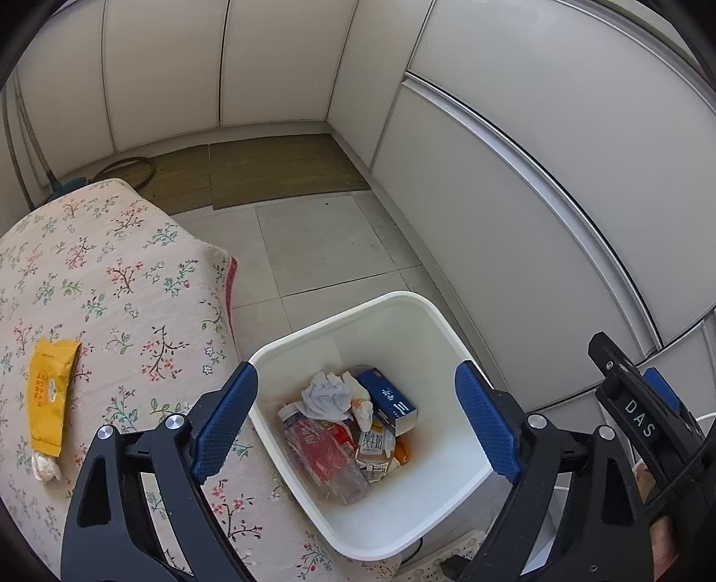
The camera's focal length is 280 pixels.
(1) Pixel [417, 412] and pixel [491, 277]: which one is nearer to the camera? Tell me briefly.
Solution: Pretty sure it's pixel [417, 412].
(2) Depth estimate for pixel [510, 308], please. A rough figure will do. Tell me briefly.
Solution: It's roughly 17 inches from the lens.
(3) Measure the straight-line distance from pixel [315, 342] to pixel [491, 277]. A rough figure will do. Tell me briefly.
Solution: Approximately 14 inches.
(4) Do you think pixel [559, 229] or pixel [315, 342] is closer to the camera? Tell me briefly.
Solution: Pixel [315, 342] is nearer the lens.
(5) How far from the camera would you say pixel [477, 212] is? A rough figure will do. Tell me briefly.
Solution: Depth: 18 inches.
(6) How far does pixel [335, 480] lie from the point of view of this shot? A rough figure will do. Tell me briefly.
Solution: Depth: 13 inches.
